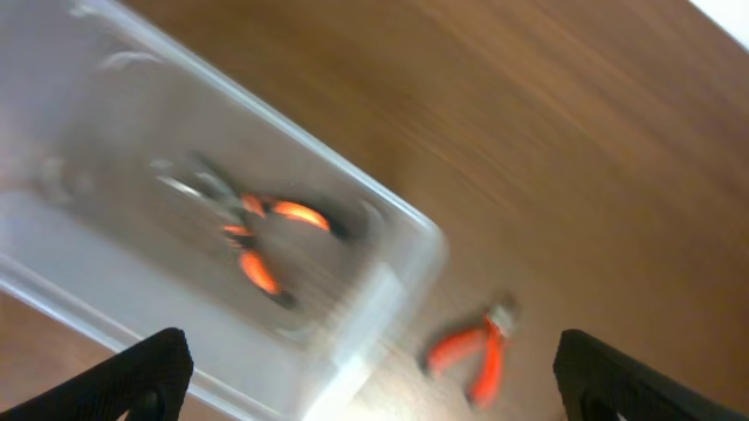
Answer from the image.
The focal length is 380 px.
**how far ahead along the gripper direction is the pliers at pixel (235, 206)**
0.236 meters

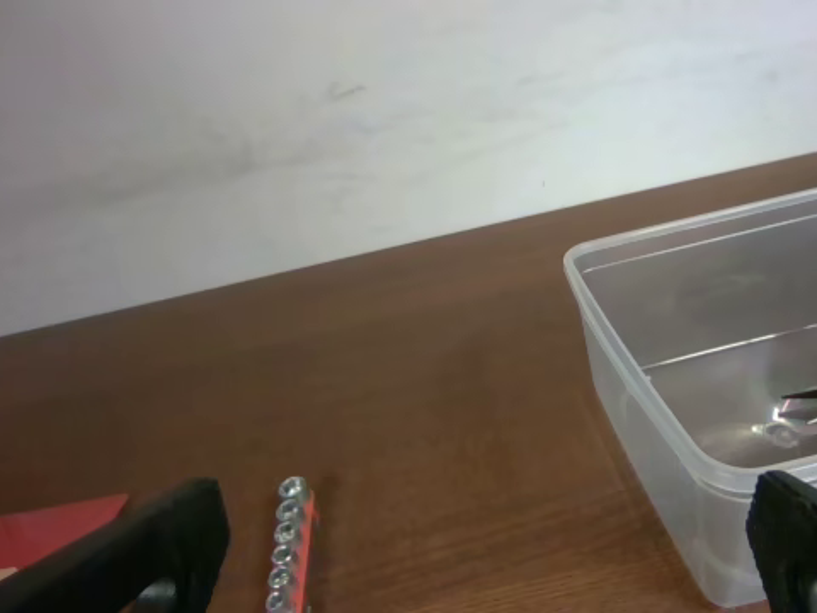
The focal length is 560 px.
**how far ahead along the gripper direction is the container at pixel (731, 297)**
0.251 meters

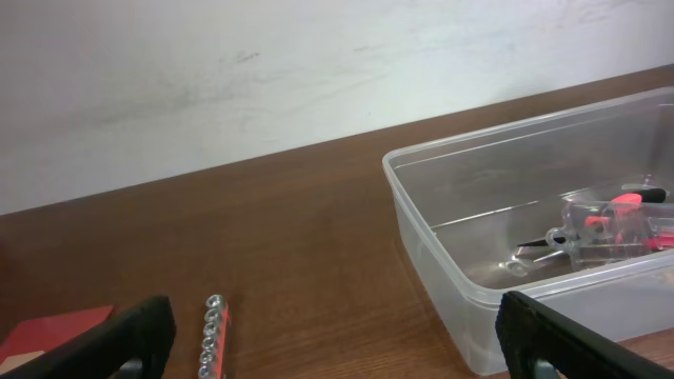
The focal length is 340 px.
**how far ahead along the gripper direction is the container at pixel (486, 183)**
0.251 meters

